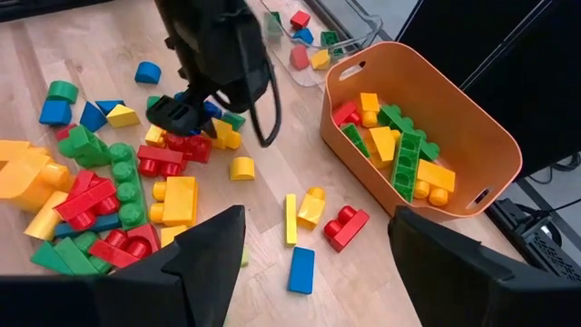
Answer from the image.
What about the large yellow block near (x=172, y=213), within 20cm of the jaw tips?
no
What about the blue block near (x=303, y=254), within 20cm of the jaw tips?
no
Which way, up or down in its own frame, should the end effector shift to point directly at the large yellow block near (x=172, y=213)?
down
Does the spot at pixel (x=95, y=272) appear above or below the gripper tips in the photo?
below
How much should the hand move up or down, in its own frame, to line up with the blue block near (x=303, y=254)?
20.0cm down
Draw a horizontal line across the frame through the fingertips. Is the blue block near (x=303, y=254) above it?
no
